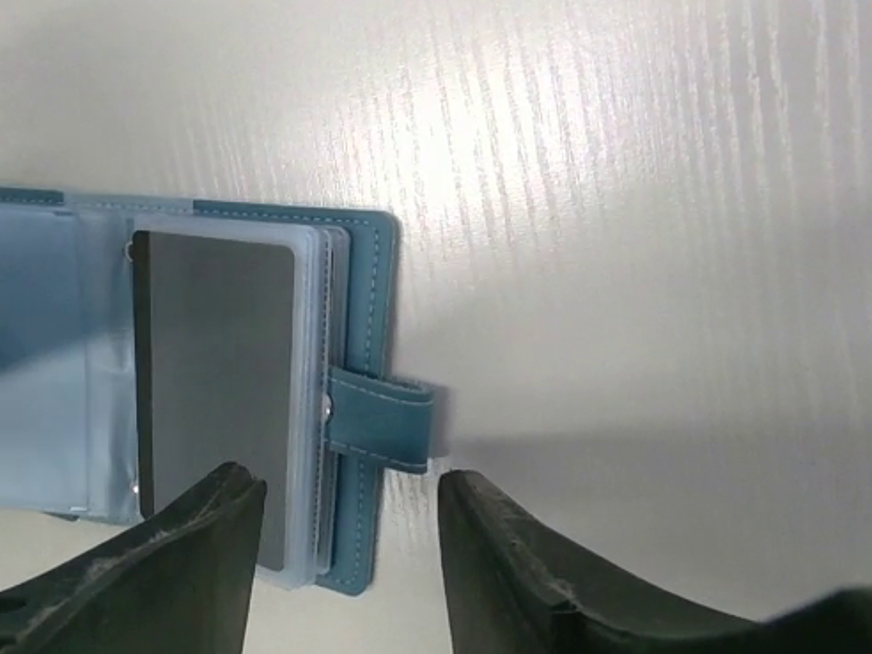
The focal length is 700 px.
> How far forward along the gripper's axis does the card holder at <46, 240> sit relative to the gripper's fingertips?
8.1 centimeters.
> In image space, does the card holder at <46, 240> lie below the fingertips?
No.
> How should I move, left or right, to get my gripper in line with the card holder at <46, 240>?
Left.
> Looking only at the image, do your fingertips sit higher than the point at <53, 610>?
Yes.
